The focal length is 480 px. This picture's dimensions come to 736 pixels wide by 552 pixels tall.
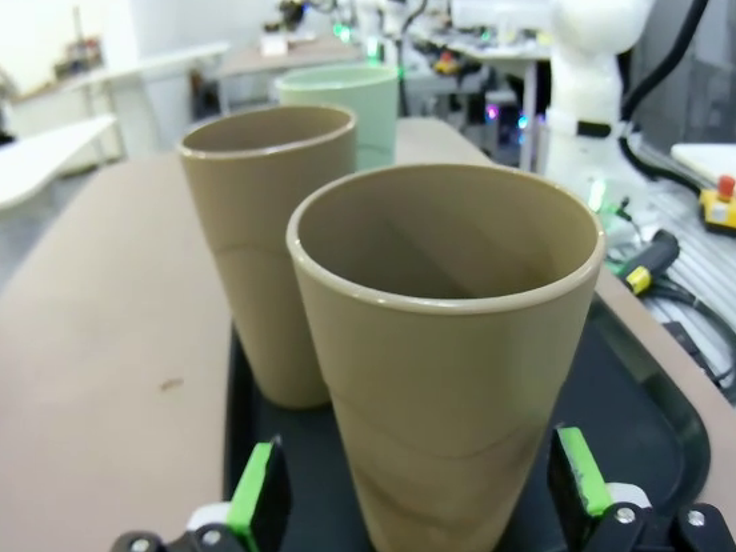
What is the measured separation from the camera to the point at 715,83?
243.7cm

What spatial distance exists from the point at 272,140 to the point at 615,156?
61.7 cm

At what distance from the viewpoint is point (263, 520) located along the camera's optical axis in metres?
0.10

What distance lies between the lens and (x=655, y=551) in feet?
0.26

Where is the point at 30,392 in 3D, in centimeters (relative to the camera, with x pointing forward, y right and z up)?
(29.9, -25.6, -8.6)

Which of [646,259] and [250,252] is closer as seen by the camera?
[250,252]

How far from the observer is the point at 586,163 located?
677 mm

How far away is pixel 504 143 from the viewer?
292.8 centimetres

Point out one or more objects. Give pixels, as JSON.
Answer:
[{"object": "mint cup", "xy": [348, 95]}]

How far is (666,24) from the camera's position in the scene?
2.68 meters

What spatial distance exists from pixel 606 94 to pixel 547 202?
0.61m

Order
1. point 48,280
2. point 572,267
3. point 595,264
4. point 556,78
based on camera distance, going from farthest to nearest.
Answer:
point 556,78 > point 48,280 > point 572,267 > point 595,264

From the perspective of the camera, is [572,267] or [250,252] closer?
[572,267]

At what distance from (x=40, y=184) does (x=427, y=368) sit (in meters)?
0.99

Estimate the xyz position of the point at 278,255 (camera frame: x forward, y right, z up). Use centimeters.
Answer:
(21.4, -4.0, 0.9)

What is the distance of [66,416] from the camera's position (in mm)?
279

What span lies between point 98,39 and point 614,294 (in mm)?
4329

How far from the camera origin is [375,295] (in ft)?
0.32
